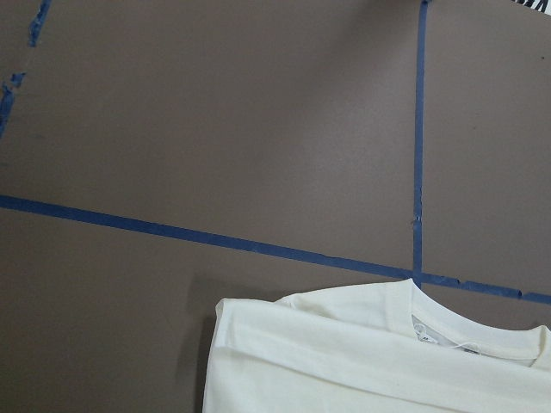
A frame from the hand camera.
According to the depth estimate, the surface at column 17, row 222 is 31.9cm from the camera.
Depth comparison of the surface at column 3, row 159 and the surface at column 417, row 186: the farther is the surface at column 417, row 186.
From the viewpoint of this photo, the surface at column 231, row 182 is 37.4cm away.
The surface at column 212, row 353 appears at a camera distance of 32.8cm.
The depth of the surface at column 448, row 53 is 48.9cm.
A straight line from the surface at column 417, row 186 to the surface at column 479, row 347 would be 17.2cm long.
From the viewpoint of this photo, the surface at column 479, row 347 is 39.4cm away.
